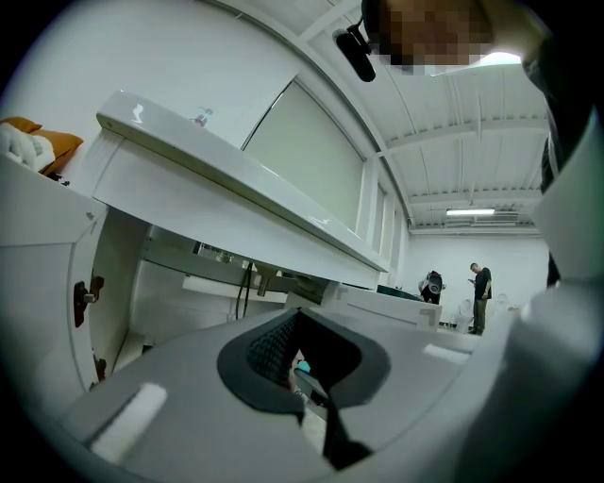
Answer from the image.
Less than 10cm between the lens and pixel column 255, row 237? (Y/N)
N
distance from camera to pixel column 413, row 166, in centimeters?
207.3cm
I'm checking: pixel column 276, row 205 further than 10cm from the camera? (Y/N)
Y
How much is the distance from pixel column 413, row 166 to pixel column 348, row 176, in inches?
65.6in
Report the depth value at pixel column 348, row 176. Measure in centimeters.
169.6cm
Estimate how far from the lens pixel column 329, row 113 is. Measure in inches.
56.4in
